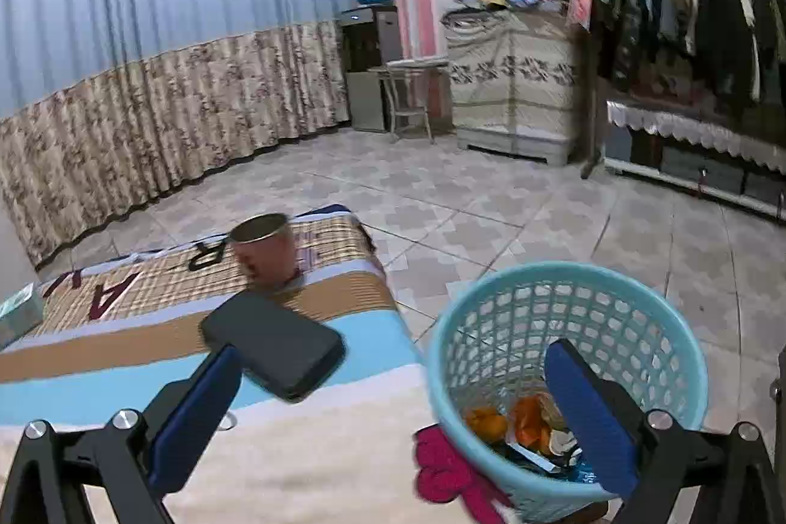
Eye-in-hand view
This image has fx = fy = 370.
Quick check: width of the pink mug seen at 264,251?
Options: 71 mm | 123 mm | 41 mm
71 mm
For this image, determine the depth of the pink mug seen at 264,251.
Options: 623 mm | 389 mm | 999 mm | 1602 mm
389 mm
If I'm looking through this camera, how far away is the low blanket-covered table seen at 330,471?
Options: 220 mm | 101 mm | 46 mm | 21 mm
220 mm
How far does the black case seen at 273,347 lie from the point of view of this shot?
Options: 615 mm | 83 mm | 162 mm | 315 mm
315 mm
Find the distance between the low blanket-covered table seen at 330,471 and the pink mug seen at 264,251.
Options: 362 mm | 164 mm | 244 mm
244 mm
